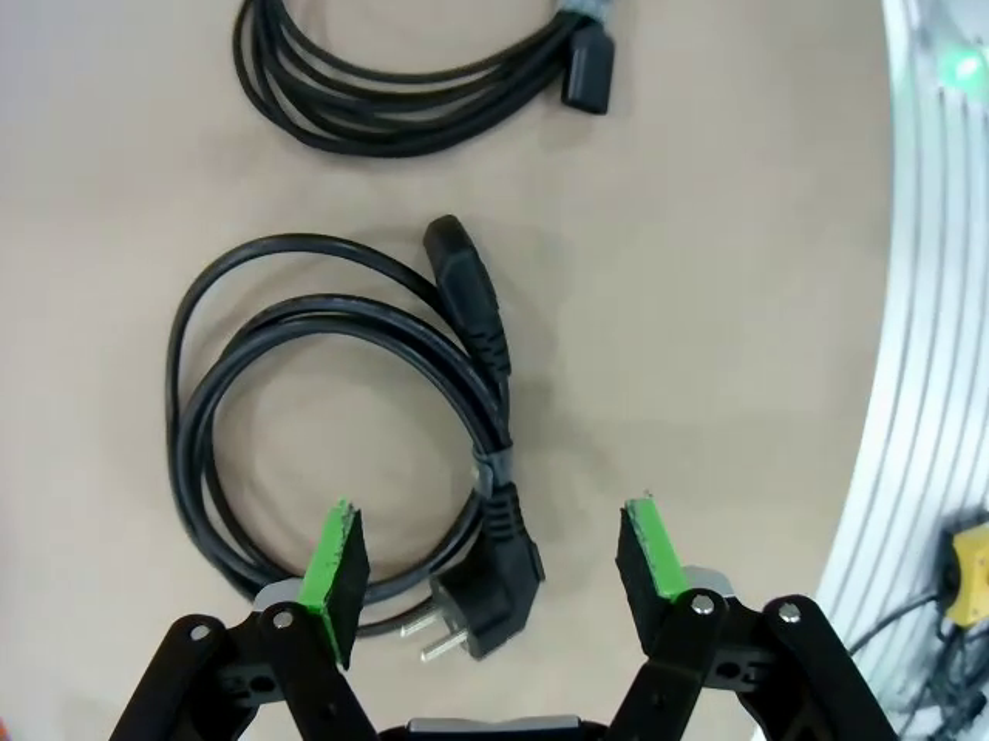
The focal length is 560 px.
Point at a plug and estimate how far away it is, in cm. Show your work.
Location: (465, 286)
Endpoints: (444, 216), (491, 376)
Apparent span = sqrt((491 - 444)**2 + (376 - 216)**2) = 167 px
True span ~ 6.0 cm
Depth = focal length * true span / apparent span = 560 * 6.0 / 167 = 20.1 cm
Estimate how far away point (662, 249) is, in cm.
20.4
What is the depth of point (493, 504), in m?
0.19
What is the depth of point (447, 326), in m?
0.21
